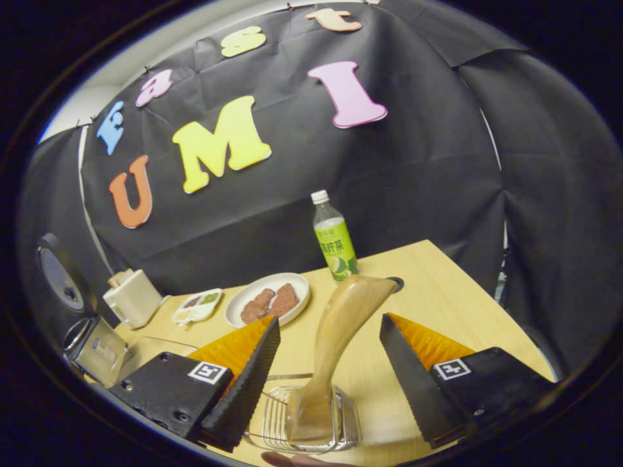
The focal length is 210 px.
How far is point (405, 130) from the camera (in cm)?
55.2
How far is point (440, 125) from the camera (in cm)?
52.4
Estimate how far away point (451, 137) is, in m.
0.533
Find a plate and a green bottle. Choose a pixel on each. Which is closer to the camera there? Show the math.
Plate: at (274, 281), depth ≈ 51.5 cm
Green bottle: at (328, 219), depth ≈ 40.2 cm
Comparison: 40.2 < 51.5
Closer: green bottle
